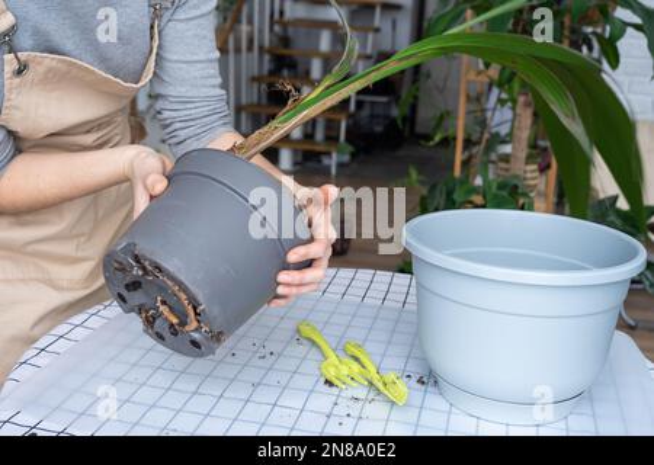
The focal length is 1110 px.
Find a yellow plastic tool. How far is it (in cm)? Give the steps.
Location: (333, 361)
Edges: (300, 323), (362, 384)
Apparent span = sqrt((362 - 300)**2 + (384 - 323)**2) = 87 px
Real span ~ 10.9 cm
Distance from the camera = focal length * real span / apparent span = 1110 * 10.9 / 87 = 139.1 cm
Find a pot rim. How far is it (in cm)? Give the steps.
Location: (528, 273)
Edges: (403, 241), (644, 268)
Apparent span = sqrt((644 - 403)**2 + (268 - 241)**2) = 243 px
Real span ~ 25.9 cm
Distance from the camera = focal length * real span / apparent span = 1110 * 25.9 / 243 = 118.3 cm
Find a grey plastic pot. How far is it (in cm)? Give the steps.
Location: (518, 308)
Edges: (419, 305), (619, 308)
Apparent span = sqrt((619 - 419)**2 + (308 - 305)**2) = 200 px
Real span ~ 22.5 cm
Distance from the camera = focal length * real span / apparent span = 1110 * 22.5 / 200 = 124.9 cm
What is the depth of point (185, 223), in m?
1.16
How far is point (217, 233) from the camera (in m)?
1.17
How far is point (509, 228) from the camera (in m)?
1.41
